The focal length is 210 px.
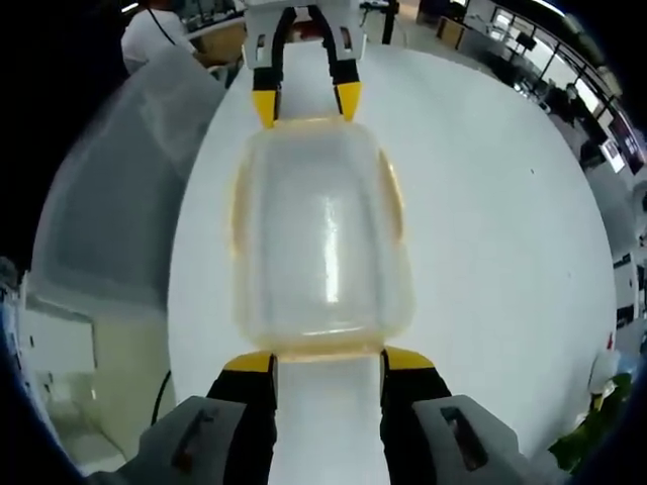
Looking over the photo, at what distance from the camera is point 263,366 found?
8.6 cm

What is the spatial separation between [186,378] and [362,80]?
0.529m

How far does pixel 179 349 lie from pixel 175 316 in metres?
0.037

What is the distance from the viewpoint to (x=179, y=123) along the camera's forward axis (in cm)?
23.8

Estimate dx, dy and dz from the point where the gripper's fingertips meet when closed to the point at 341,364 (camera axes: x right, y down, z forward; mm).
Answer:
(1, 49, 47)

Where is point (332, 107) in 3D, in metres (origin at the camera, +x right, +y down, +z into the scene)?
(0.007, -0.214, 0.272)

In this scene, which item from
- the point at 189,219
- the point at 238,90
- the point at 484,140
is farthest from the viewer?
the point at 238,90

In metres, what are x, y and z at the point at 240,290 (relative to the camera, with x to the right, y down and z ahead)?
(-0.085, 0.040, 0.193)

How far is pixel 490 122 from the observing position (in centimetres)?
29.2

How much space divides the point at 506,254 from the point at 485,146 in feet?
0.655

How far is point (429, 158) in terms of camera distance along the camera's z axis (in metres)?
0.245

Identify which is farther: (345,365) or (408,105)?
(408,105)

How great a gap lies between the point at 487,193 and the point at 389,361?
0.902 ft

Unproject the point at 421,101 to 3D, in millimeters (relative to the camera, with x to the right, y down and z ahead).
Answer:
(168, -266, 291)

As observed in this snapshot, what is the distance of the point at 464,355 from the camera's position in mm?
171

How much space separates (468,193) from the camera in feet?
0.752

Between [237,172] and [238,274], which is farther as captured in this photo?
[237,172]

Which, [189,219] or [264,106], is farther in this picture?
[189,219]

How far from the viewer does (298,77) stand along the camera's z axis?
1.014 ft

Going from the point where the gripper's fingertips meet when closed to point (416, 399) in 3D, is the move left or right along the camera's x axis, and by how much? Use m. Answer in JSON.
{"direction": "right", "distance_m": 0.021}

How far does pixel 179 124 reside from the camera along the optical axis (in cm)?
23.8

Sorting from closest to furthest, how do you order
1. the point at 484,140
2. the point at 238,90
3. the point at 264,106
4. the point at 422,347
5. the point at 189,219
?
1. the point at 264,106
2. the point at 422,347
3. the point at 189,219
4. the point at 484,140
5. the point at 238,90

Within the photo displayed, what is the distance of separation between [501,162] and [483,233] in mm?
176

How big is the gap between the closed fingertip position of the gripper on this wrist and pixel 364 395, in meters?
0.092

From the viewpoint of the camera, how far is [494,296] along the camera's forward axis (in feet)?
0.620

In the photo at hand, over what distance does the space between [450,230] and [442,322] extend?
0.334 feet

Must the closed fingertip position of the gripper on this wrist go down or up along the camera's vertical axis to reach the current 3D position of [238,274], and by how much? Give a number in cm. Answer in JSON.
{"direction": "up", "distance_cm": 3.1}
